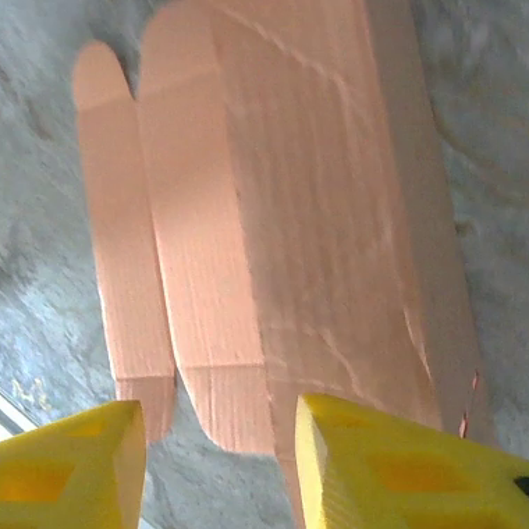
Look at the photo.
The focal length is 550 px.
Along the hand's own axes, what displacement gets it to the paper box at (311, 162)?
Right by 0.021 m; up by 0.030 m; forward by 0.048 m

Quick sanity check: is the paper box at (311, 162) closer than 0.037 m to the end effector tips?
No

